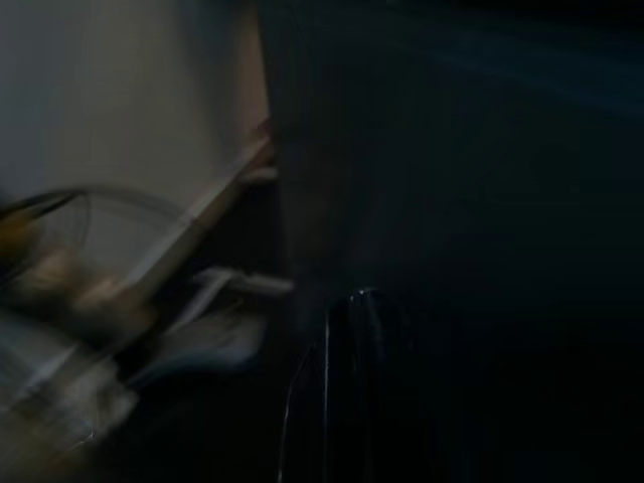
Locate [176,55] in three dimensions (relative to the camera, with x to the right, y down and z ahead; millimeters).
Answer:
(-337, -424, 919)

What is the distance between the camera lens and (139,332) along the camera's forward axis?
402 millimetres

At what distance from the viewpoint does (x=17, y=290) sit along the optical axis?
31.0cm

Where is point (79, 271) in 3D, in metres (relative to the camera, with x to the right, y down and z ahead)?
(-0.216, 0.029, 0.354)

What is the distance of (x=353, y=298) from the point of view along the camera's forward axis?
9.8cm

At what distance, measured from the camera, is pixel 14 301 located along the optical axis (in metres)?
0.31

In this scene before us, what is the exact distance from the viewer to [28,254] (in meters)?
0.31

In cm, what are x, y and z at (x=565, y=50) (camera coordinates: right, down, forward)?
(7.2, -5.6, 11.7)

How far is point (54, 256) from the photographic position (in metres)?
0.33

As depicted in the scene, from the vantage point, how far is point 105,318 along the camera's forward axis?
366 mm

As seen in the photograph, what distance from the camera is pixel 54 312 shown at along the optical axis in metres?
0.33

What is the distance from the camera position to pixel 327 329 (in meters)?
0.09
